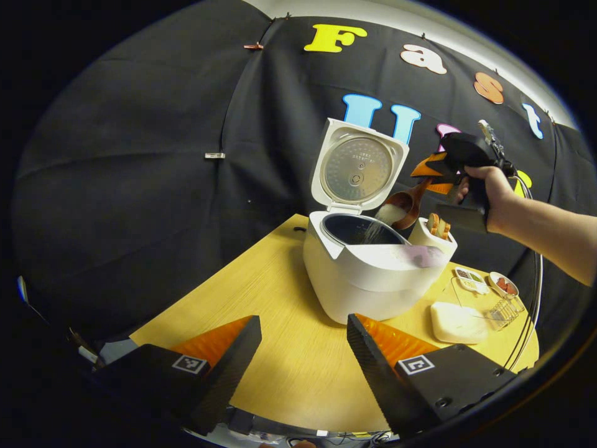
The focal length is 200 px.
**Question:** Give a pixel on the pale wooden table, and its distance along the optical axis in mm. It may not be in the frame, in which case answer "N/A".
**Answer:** (288,348), 279 mm

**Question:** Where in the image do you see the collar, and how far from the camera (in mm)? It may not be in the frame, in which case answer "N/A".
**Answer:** N/A

